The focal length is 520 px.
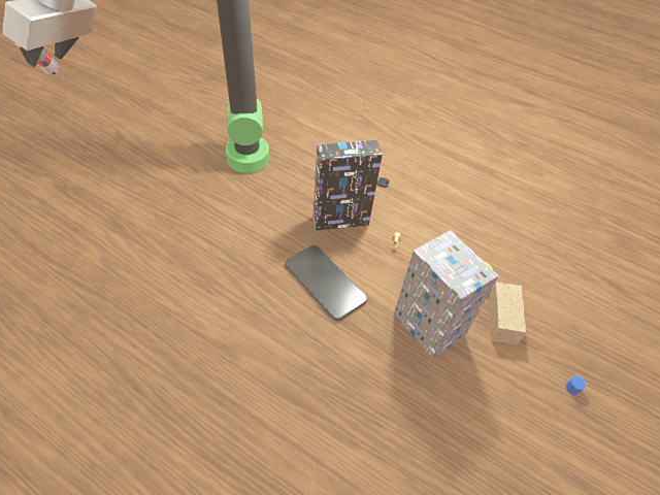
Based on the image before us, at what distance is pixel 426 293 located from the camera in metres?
0.744

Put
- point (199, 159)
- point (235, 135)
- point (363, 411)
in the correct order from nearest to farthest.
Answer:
point (363, 411), point (235, 135), point (199, 159)

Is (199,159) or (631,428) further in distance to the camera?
(199,159)

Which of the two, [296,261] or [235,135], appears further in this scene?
[235,135]

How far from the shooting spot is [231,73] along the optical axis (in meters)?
0.881

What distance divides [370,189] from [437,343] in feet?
0.937

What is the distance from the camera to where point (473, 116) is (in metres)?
1.202

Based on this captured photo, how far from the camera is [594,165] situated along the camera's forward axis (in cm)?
112.0

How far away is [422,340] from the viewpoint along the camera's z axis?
81.4 cm

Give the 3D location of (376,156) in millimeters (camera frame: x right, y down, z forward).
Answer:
(75, -147, 838)

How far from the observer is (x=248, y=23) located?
0.823 meters

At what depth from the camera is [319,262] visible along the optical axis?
0.902 metres

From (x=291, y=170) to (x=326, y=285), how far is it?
0.292 meters

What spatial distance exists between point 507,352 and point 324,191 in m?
0.392

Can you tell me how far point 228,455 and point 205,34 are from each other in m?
1.081

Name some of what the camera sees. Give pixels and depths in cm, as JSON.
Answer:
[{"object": "cap", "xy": [575, 385], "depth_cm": 77.8}, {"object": "box", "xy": [442, 292], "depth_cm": 70.8}, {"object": "battery", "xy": [47, 63], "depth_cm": 83.5}]

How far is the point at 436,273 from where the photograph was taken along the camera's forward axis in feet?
2.302

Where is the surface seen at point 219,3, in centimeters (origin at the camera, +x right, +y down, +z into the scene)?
(-17.1, -37.5, 79.2)
